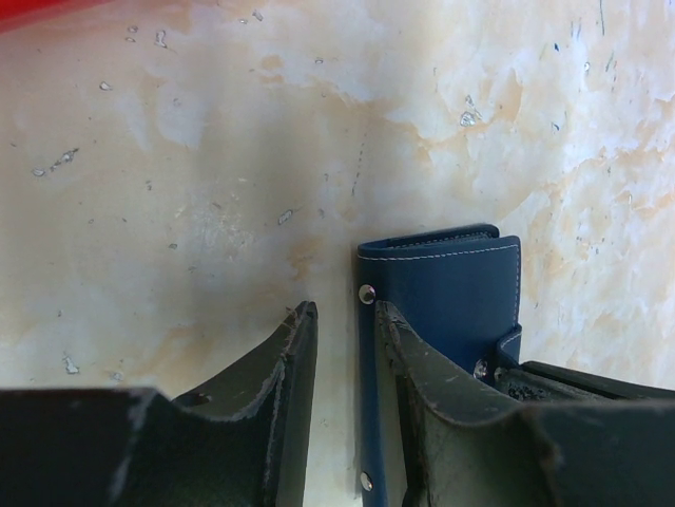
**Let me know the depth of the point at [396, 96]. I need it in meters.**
0.159 meters

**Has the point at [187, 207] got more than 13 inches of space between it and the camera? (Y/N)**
N

